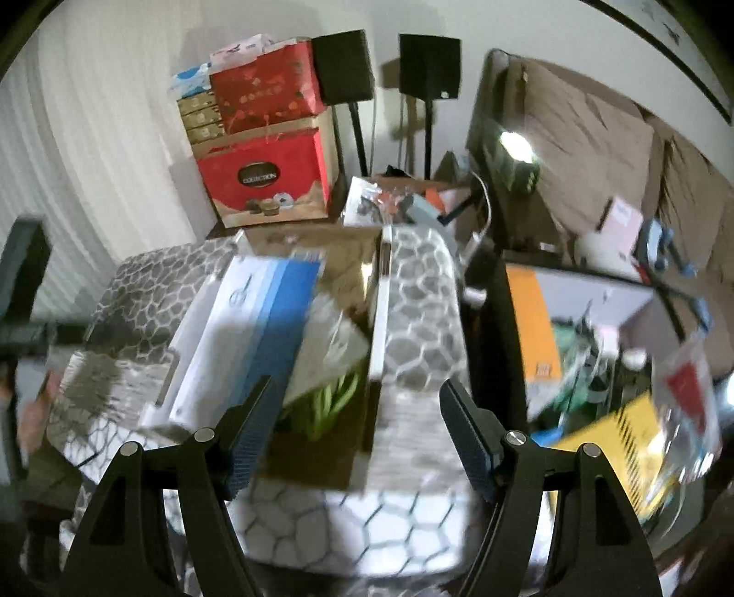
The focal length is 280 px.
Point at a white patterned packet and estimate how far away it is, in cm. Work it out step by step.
Position in the image: (330, 344)
Edges: (300, 347), (359, 363)
Span in the image = √((359 - 300)² + (363 - 347)²) = 61 px
True span ≈ 4.7 cm
Depth = focal length · true span / span in the image = 280 · 4.7 / 61 = 21.6 cm
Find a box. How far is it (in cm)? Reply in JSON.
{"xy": [381, 321], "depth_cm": 21.2}
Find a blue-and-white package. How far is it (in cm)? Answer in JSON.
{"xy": [257, 330], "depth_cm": 22.3}
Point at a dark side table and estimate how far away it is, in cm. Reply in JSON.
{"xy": [597, 321], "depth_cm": 30.3}
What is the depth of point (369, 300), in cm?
24.0
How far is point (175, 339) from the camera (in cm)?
21.3
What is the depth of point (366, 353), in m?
0.203
